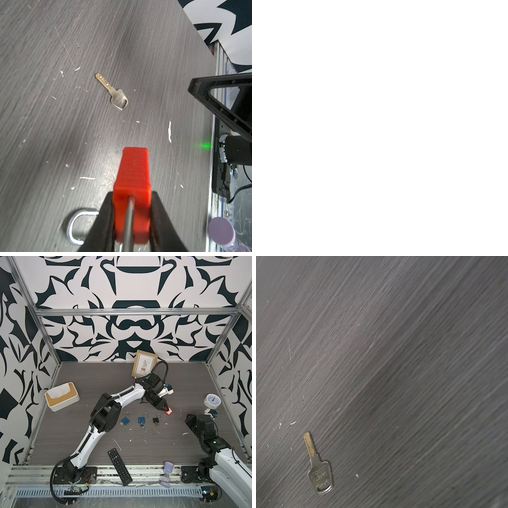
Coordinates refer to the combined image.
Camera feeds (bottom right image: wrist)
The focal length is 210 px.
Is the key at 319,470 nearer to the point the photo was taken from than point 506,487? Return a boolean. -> false
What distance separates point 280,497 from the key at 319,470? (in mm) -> 52 millimetres or so.
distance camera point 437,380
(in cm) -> Roughly 16.6 centimetres from the viewpoint.
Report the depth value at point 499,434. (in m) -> Maybe 0.147 metres.
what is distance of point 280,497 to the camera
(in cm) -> The depth is 17.4 centimetres.
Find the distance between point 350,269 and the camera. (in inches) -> Depth: 8.8 inches.
